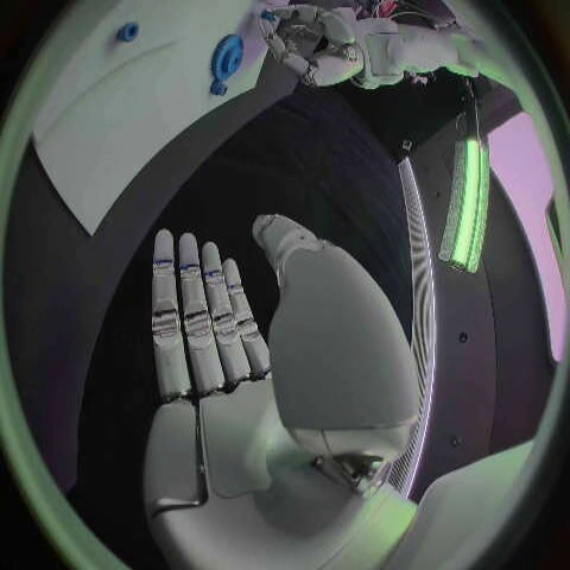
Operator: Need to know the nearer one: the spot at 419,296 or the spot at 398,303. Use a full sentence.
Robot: In the depth comparison of the spot at 419,296 and the spot at 398,303, the closer one is the spot at 398,303.
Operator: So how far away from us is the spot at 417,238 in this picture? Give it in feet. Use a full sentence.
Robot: The spot at 417,238 lies at roughly 5.5 feet from the camera.
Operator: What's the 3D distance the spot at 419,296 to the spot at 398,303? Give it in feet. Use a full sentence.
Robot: A straight line from the spot at 419,296 to the spot at 398,303 would be 2.0 feet long.
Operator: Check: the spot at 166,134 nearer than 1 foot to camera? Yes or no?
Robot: Yes
